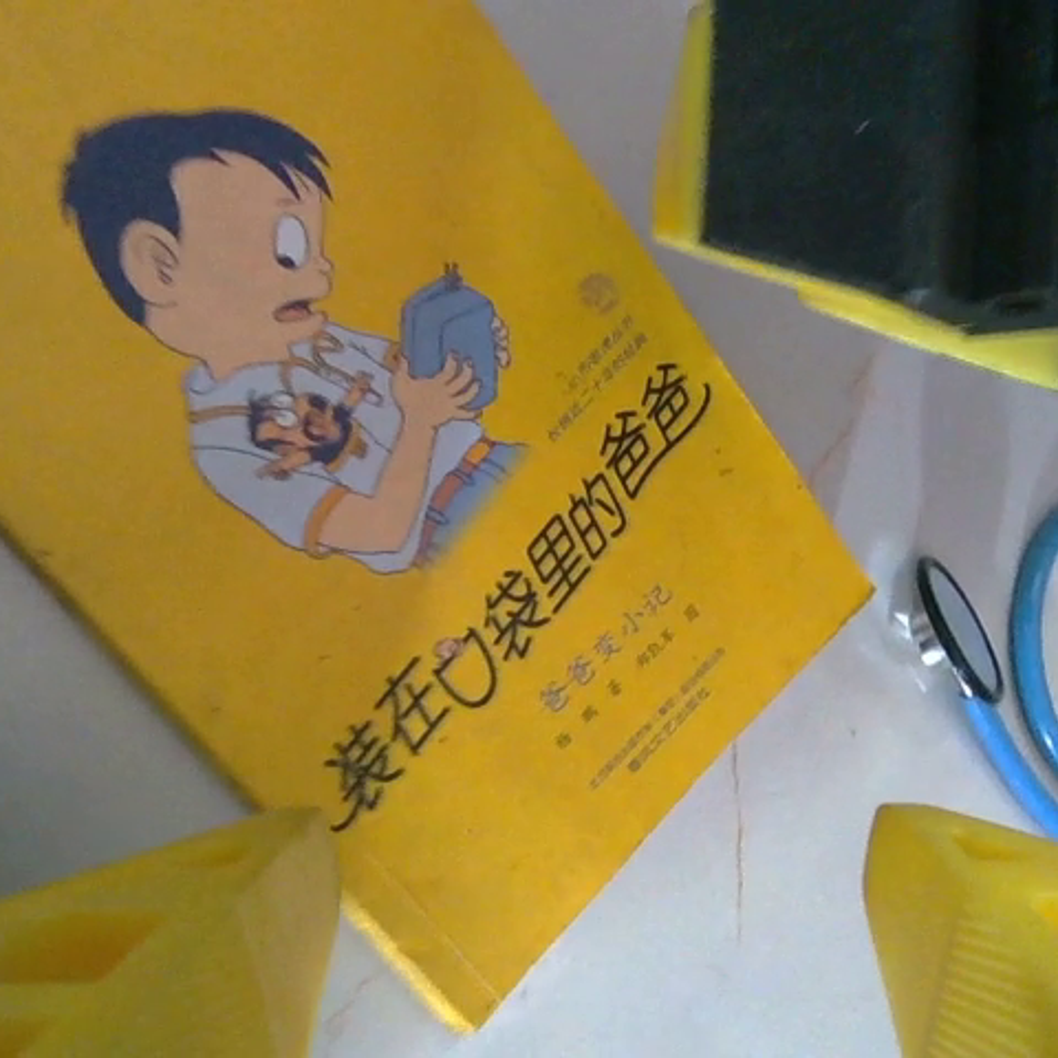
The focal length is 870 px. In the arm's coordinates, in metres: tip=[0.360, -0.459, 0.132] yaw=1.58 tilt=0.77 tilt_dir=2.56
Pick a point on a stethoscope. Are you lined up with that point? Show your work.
Stethoscope: at (1032, 605)
Where the gripper would land, going straight down: (384, 757)
Gap right in the picture ≈ 0.213 m
Gap up in the picture ≈ 0.035 m
Picture right, in the arm's axes = (cos(yaw), sin(yaw)) = (cos(1.58), sin(1.58)) = (-0.009, 1.000)
Picture up, in the arm's axes = (-sin(yaw), cos(yaw)) = (-1.000, -0.009)
Move = gap right × picture right + gap up × picture up = 0.213 × (-0.009, 1.000) + 0.035 × (-1.000, -0.009) = (-0.037, 0.213) m
New position = tip + move = (0.360, -0.459) + (-0.037, 0.213) = (0.323, -0.246) m
Distance to move = √((-0.037)² + 0.213²) = 0.216 m
Lined up (within 0.02 m)? 0.216 ≥ 0.02, so no
